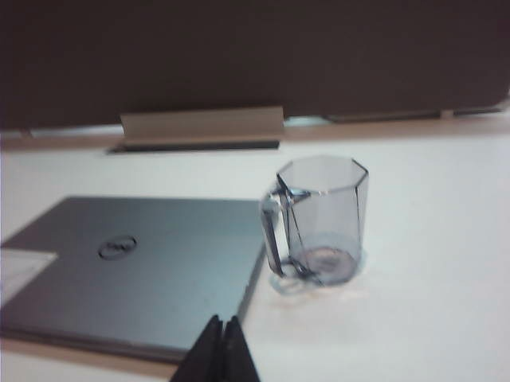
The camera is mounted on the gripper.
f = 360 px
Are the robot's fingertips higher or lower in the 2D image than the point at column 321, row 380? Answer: Higher.
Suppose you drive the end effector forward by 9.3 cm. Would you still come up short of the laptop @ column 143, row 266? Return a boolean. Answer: True
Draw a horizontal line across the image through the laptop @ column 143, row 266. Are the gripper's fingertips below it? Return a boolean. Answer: True.
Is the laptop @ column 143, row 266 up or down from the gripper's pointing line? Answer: Down.
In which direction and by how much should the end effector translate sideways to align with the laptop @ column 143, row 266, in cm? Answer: Left: 11.3 cm.
